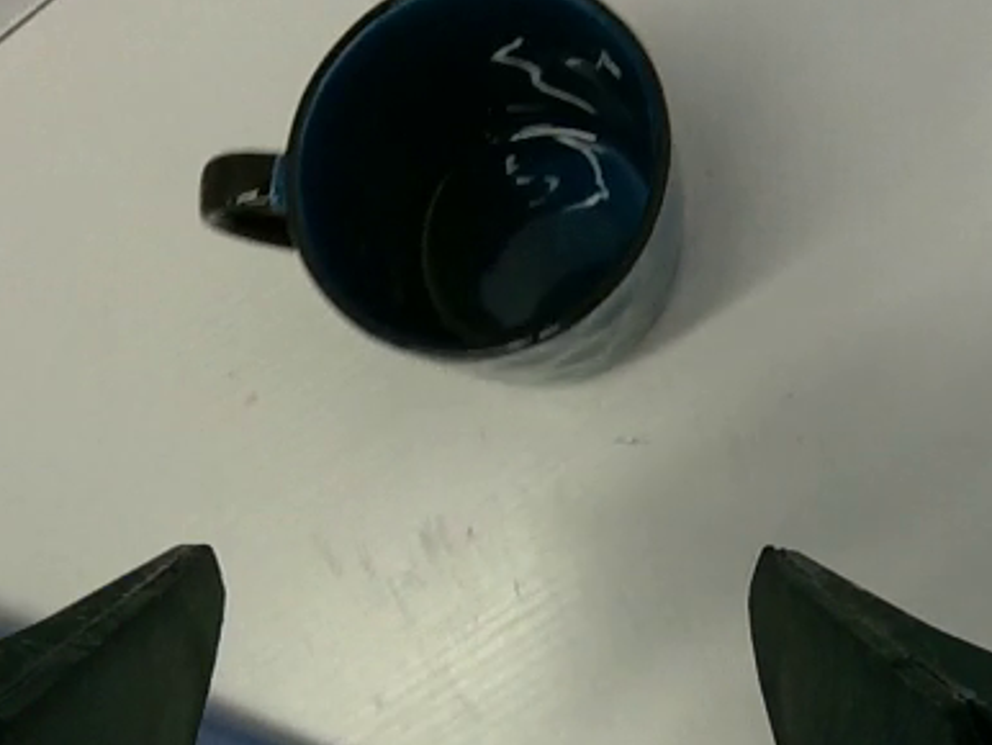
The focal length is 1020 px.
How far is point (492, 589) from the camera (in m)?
0.299
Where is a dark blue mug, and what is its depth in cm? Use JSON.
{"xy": [489, 165], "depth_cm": 30.3}
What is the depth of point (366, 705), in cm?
30.6
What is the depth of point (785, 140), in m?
0.290
